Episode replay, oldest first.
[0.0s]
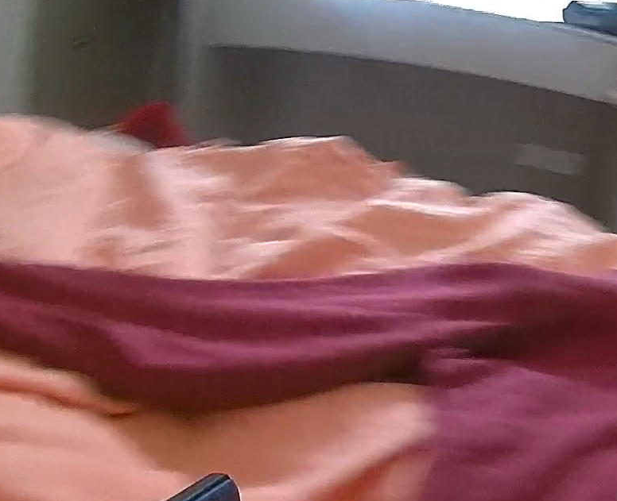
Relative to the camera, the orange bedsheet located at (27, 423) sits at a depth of 8.2 inches.
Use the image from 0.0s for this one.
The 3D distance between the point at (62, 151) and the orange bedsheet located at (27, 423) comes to 26.0 inches.
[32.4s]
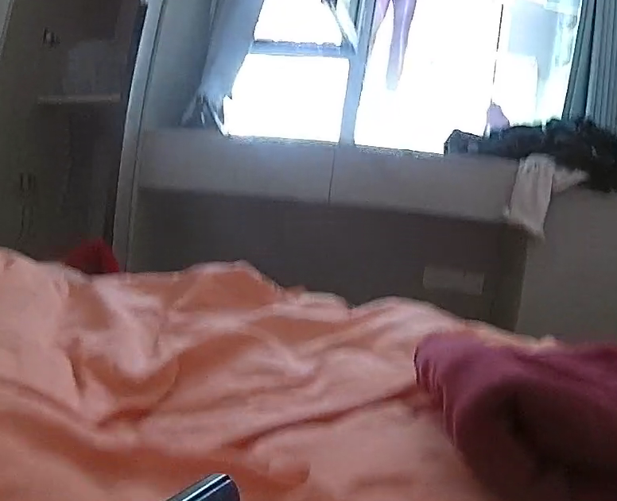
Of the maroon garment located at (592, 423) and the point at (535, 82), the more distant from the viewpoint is the point at (535, 82).
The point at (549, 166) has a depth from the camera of 71.8 inches.
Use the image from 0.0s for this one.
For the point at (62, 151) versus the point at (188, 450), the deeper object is the point at (62, 151).
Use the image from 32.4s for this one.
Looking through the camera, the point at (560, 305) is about 73.9 inches away.
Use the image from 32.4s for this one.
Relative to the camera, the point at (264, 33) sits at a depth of 105.4 inches.
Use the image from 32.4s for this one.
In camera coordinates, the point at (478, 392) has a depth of 10.1 inches.
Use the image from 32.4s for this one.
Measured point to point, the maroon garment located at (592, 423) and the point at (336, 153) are 70.3 inches apart.
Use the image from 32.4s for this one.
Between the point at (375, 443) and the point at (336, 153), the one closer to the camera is the point at (375, 443).
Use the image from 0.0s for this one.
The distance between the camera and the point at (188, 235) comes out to 21.8 inches.
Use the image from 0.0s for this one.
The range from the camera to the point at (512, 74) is 65.3 inches.
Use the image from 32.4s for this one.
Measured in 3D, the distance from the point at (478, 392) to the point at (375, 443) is 4.5 inches.
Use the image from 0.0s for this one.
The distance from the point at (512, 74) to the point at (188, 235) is 55.4 inches.
